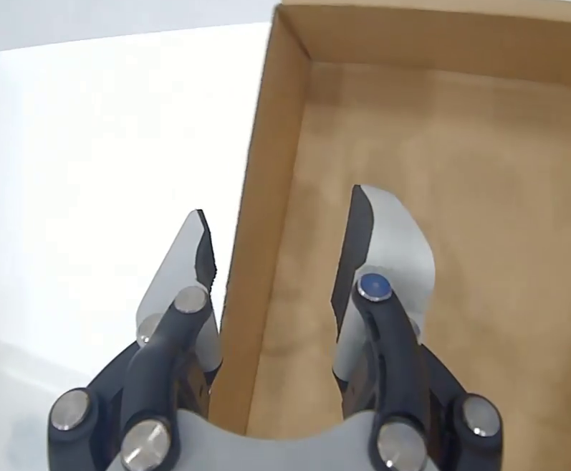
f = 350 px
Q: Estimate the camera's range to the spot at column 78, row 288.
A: about 0.302 metres
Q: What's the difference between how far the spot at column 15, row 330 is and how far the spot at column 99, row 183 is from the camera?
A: about 0.049 metres
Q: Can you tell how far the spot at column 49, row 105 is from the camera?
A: about 0.286 metres
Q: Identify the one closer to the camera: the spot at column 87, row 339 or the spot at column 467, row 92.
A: the spot at column 467, row 92
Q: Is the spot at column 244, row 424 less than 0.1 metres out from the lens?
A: no
